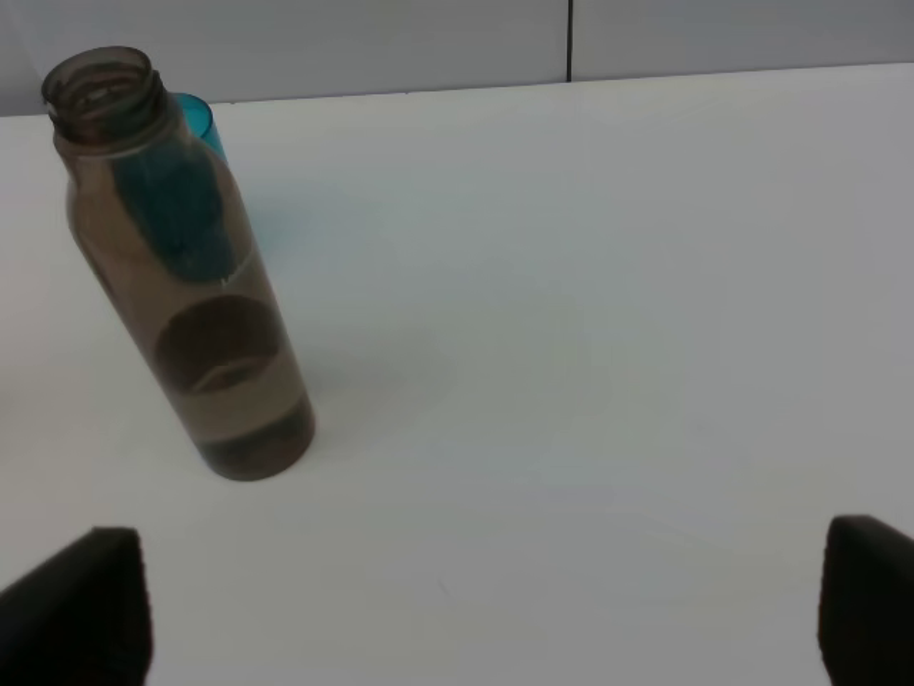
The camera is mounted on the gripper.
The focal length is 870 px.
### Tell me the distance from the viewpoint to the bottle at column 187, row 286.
About 0.327 m from the camera.

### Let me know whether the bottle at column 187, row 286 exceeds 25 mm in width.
Yep.

